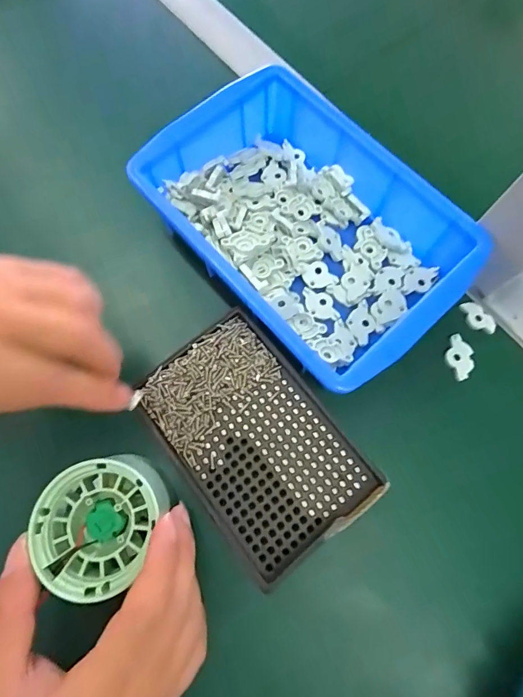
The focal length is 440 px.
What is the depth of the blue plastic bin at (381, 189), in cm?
29.0
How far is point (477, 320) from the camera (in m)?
0.300
